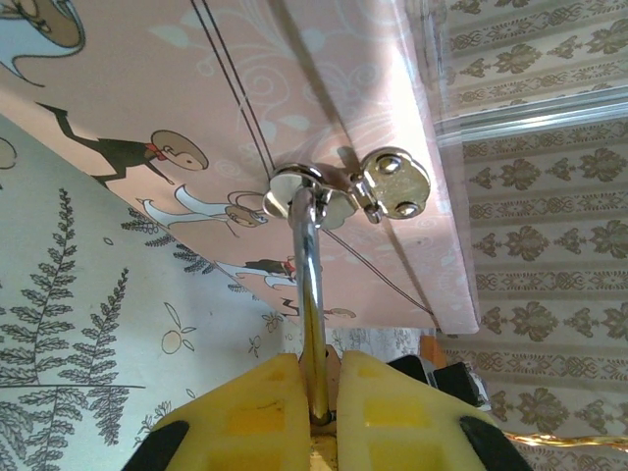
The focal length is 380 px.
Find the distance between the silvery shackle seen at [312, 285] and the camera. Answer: Around 7.6 centimeters.
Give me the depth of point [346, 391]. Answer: Roughly 7.3 centimeters from the viewpoint.
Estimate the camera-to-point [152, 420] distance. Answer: That's 12.0 centimeters.
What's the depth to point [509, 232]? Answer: I'd estimate 71.7 centimeters.
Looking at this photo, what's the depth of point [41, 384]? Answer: About 9.2 centimeters from the camera.
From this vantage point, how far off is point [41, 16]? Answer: I'd estimate 6.1 centimeters.
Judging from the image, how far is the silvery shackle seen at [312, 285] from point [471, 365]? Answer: Just about 68.6 centimeters.
